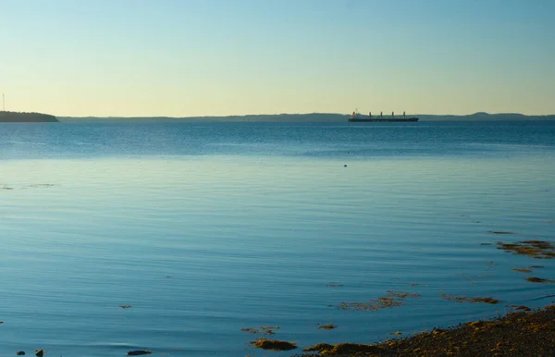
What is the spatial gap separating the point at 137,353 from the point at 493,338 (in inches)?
193

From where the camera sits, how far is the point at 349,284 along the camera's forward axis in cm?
1362

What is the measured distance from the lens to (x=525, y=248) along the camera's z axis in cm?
1748

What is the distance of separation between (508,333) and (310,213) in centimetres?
1405

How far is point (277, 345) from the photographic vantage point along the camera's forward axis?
32.4 ft

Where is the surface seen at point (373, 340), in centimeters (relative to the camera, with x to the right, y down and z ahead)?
(138, 234, 1020)

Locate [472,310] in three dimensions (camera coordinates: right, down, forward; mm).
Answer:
(3247, 2198, 11773)

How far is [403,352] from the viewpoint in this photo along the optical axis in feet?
30.5

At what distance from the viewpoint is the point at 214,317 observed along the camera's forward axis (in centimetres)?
1148

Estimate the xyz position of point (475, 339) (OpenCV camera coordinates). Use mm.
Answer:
(2738, 2227, 9742)

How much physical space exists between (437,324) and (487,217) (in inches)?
500

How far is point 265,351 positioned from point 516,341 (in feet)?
11.2

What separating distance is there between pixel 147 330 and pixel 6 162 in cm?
4643

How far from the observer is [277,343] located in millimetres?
9938

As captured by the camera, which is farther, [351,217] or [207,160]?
[207,160]

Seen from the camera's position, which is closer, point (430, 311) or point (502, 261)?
point (430, 311)

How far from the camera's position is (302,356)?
369 inches

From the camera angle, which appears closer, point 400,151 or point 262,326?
point 262,326

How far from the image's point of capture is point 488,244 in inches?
710

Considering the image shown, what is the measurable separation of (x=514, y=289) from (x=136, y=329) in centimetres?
708

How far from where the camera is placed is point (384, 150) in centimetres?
7462

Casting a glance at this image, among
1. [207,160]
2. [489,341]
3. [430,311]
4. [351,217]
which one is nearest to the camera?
[489,341]

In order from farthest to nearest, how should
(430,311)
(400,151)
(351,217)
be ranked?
(400,151)
(351,217)
(430,311)
